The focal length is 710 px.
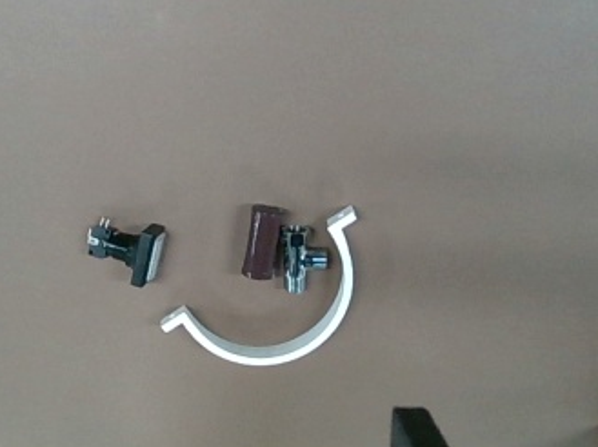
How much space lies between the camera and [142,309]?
0.641m

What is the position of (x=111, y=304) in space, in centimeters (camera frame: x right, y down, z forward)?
(-17.2, 7.4, 63.8)

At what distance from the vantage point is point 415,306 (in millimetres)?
657

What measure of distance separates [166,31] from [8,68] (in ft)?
0.460

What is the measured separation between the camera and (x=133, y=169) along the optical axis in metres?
0.606

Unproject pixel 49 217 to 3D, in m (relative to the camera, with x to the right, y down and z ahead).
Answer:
(-0.223, -0.006, 0.612)

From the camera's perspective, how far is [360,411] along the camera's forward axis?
0.682 metres

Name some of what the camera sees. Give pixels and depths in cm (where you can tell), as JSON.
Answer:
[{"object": "small black clip", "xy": [133, 248], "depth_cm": 60.3}, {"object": "white half-ring", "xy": [264, 355]}]

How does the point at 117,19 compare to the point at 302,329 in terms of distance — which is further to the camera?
the point at 302,329

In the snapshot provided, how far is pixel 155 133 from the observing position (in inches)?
23.58

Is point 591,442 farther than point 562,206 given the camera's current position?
Yes

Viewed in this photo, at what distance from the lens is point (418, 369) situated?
67.4 cm

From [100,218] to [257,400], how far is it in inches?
8.87

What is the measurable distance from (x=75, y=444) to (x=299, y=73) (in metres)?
0.410

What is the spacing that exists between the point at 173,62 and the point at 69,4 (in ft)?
0.326

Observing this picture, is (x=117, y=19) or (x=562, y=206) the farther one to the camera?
(x=562, y=206)

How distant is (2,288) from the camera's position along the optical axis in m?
0.627

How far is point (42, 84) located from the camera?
58.1 centimetres
